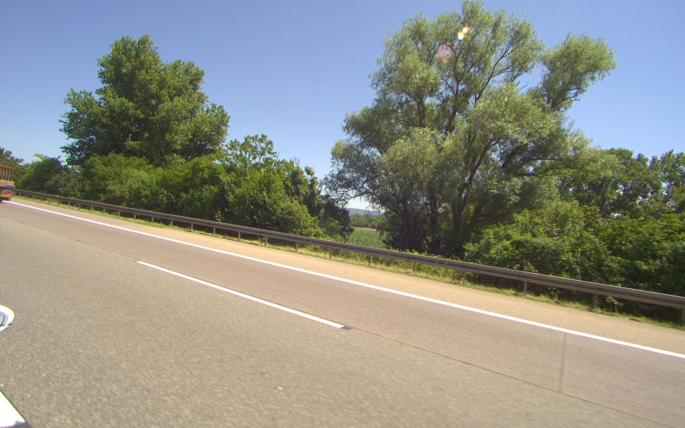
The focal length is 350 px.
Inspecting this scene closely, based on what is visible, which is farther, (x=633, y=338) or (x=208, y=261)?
(x=208, y=261)

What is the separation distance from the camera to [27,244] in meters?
9.04

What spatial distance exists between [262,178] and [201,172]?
24.6ft

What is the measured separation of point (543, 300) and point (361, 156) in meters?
20.9

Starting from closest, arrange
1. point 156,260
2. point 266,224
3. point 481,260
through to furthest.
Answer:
point 156,260 → point 481,260 → point 266,224

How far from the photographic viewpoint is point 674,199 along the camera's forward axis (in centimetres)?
6512

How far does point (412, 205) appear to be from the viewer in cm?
2798

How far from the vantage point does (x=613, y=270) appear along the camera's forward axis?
38.3 ft

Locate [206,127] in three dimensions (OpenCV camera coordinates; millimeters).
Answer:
(-17483, -11723, 44777)

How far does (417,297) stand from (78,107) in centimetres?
4524

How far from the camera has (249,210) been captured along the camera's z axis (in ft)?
68.7

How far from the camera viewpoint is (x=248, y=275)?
8702mm

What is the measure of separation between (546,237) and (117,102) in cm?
4247

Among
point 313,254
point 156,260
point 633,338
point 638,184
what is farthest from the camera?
point 638,184

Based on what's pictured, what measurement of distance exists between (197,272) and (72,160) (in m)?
41.3

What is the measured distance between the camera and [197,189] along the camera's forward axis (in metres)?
24.6

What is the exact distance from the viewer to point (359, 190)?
2735 cm

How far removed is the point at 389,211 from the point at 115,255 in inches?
880

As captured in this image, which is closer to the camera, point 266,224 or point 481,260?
point 481,260

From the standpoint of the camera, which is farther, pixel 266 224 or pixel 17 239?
pixel 266 224

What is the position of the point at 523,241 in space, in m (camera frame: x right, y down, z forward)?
(6.73, 0.65, 13.19)

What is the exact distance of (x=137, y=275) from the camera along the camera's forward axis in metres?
7.05

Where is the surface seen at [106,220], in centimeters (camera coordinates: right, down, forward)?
(-1404, -17, 2081)
